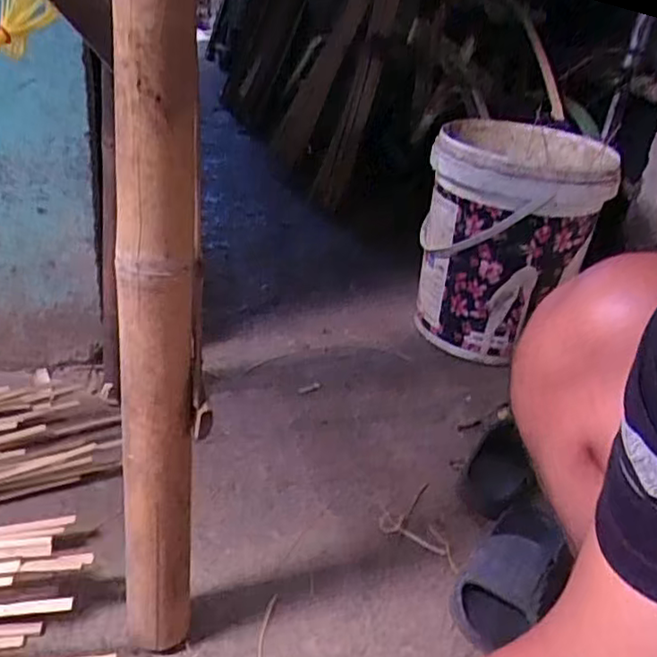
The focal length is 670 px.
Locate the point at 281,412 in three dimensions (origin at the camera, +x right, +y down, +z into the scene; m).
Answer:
(-0.073, 0.129, 1.029)

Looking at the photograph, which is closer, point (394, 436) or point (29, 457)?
point (29, 457)

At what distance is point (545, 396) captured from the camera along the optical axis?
0.43 meters

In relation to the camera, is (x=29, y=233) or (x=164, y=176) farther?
(x=29, y=233)

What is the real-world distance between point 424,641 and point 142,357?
1.425 feet

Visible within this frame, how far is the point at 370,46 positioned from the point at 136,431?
5.633 ft

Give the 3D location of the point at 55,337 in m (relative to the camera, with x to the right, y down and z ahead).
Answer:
(-0.419, 0.013, 1.024)

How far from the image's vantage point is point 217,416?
989 mm

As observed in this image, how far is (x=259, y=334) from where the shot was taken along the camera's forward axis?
124.1cm

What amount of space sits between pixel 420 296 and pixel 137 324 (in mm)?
828

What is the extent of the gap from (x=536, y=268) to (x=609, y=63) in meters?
0.60

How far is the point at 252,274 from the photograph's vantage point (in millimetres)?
1517

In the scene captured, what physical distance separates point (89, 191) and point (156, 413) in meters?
0.51

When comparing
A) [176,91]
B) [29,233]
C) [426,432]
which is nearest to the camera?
[176,91]

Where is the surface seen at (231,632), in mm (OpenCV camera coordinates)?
(-101, 315, 689)

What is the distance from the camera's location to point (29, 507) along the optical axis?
0.81 meters

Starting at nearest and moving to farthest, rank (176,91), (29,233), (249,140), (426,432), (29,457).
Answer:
(176,91) < (29,457) < (29,233) < (426,432) < (249,140)

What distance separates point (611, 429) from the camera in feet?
1.27

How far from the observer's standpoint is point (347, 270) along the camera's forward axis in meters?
1.88

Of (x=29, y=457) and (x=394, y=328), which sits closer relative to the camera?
(x=29, y=457)

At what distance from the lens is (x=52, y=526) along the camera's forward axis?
74.3 cm

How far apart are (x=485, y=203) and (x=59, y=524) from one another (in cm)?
77.6

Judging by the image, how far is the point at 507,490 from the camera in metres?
0.89
